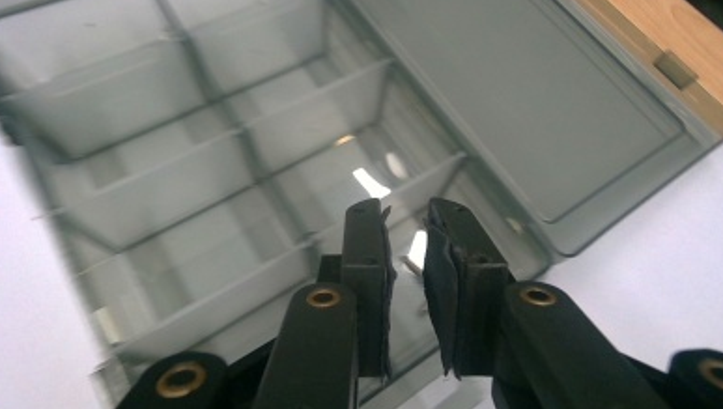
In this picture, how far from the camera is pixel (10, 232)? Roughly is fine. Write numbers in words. Sixteen centimetres.
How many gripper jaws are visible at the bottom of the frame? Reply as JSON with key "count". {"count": 2}
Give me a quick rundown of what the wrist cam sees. An open, clear grey plastic box with divided compartments sits on a white surface, and it looks mostly empty. Black jaws with brass-coloured rings at their joints reach in from the bottom, and a bit of wood-coloured surface shows at the top right. The image is somewhat blurry.
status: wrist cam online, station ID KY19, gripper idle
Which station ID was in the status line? Station ID KY19
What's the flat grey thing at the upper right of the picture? It looks like the opened lid of the plastic compartment box.
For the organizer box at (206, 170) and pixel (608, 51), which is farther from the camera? Pixel (608, 51).
